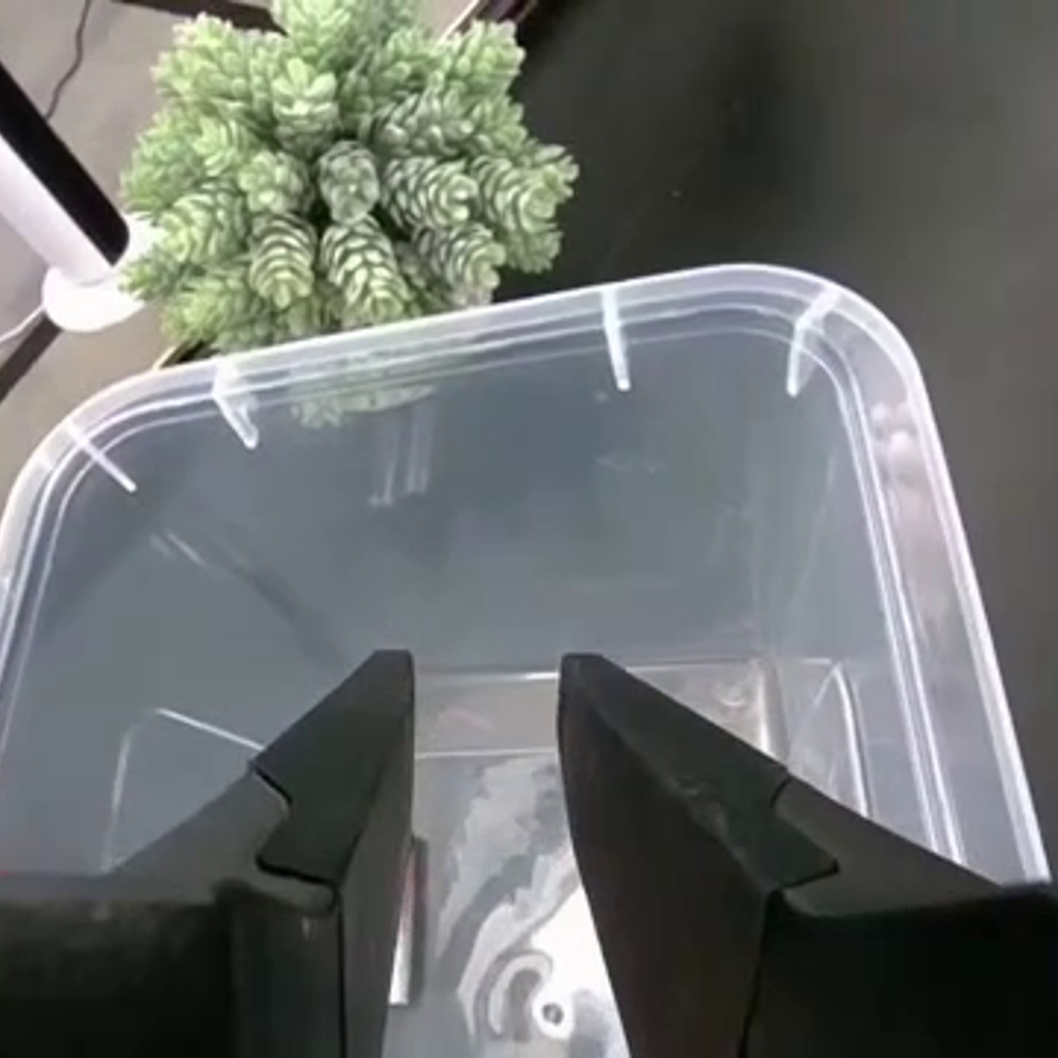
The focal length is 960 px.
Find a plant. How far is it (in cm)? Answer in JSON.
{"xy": [330, 163], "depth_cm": 28.4}
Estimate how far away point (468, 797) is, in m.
0.307
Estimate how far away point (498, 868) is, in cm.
29.3
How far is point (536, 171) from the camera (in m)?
0.289
